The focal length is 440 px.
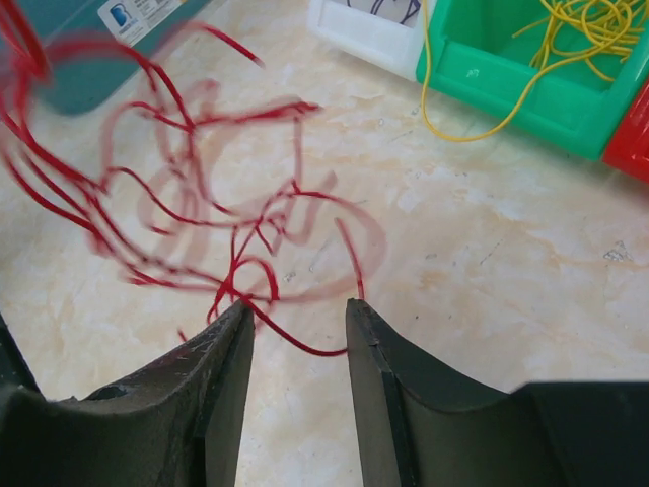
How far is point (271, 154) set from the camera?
1.100ft

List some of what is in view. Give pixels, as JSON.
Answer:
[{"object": "red cable", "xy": [189, 218]}]

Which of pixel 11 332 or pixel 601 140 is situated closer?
pixel 601 140

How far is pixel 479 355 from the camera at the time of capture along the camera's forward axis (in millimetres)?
210

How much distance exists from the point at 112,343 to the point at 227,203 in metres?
0.126

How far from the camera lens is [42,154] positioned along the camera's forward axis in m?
0.464

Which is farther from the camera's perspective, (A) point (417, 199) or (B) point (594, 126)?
(A) point (417, 199)

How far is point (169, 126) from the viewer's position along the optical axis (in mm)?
403

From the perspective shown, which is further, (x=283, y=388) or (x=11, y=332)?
(x=11, y=332)

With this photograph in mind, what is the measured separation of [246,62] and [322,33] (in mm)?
106

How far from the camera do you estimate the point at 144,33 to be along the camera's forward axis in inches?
18.18

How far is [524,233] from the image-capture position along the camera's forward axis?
0.234m

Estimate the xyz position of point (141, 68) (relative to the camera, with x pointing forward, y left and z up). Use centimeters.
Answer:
(48.2, 20.4, 19.5)

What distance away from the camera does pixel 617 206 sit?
0.736 feet

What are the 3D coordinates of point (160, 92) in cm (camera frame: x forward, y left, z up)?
(44.1, 16.7, 15.3)

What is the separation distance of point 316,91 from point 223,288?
17.7cm

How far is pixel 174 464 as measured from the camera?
6.0 centimetres

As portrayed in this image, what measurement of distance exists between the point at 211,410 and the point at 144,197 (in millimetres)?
319
